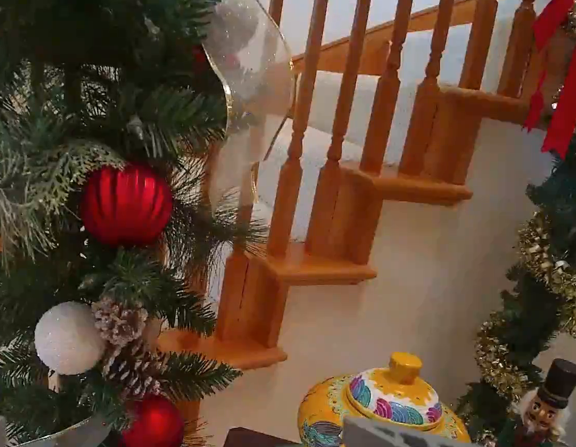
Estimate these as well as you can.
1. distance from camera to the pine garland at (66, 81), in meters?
0.393
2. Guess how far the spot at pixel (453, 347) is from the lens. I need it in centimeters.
116.6
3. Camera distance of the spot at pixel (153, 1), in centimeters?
37.2
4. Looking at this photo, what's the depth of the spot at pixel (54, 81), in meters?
0.390
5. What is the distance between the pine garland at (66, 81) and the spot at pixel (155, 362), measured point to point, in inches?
10.8
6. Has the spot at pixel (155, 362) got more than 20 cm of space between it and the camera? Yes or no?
Yes
